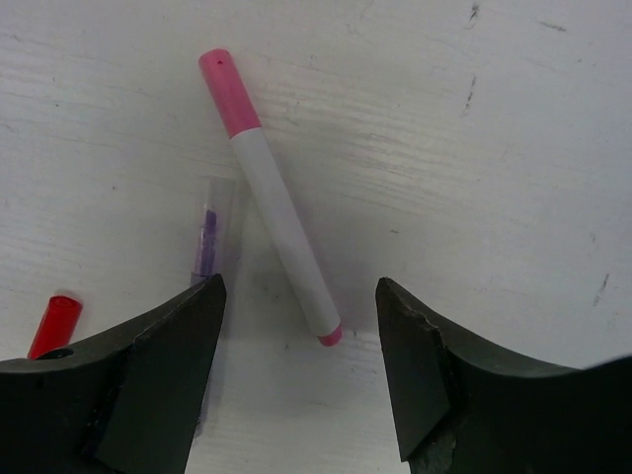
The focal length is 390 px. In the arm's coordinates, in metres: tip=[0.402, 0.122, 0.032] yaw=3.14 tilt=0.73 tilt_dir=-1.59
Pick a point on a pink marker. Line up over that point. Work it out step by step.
Pink marker: at (240, 118)
Going straight down, the gripper lands at: (300, 277)
Error right in the picture ≈ -0.022 m
Error up in the picture ≈ 0.063 m
Picture right, in the arm's axes = (cos(yaw), sin(yaw)) = (cos(3.14), sin(3.14)) = (-1.000, 0.002)
Picture up, in the arm's axes = (-sin(yaw), cos(yaw)) = (-0.002, -1.000)
Move = error right × picture right + error up × picture up = -0.022 × (-1.000, 0.002) + 0.063 × (-0.002, -1.000) = (0.022, -0.063) m
Target = tip + move = (0.402, 0.122) + (0.022, -0.063) = (0.424, 0.059) m
Length of the move = √(0.022² + (-0.063)²) = 0.067 m
Lined up before the move (within 0.02 m)? 0.067 ≥ 0.02, so no
